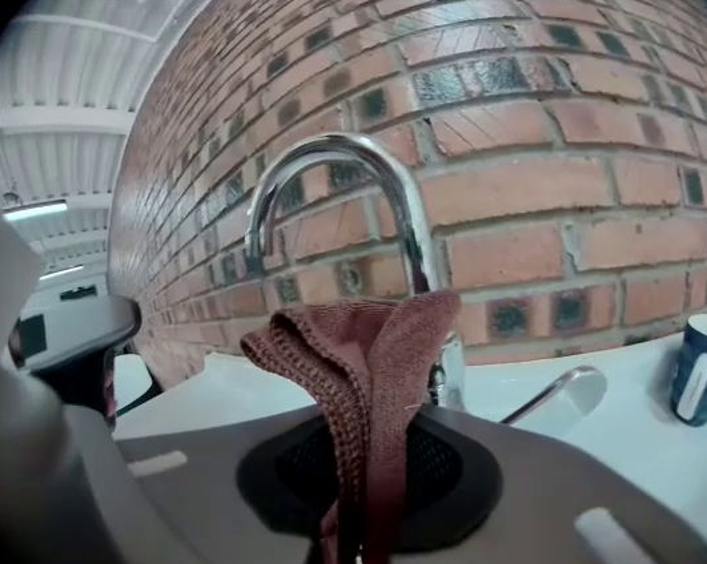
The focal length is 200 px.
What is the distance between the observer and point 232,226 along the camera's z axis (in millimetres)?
318

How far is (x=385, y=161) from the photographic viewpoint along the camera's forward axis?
11.5 cm

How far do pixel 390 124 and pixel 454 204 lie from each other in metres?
0.11

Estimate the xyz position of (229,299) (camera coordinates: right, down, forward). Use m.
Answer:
(-0.232, 0.030, 0.353)

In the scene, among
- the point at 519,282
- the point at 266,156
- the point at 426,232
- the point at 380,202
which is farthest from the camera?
the point at 266,156

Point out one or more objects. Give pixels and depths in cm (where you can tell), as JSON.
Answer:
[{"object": "faucet", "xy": [413, 217], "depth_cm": 11.6}, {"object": "cloth", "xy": [360, 377]}]

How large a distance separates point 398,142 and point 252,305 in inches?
12.23

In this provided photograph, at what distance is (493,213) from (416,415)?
0.579 feet

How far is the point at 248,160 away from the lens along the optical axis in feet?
0.92

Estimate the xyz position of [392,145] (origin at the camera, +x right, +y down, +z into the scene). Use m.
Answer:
(0.036, -0.141, 0.186)

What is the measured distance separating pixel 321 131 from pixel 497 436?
12.15 inches

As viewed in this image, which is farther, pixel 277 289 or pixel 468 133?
pixel 277 289

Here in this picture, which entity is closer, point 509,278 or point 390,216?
point 509,278

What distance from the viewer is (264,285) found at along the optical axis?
30.0 centimetres

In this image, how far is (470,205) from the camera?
162mm

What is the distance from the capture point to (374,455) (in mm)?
69

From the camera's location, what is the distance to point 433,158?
17.0 cm

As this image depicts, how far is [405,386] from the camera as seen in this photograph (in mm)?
81
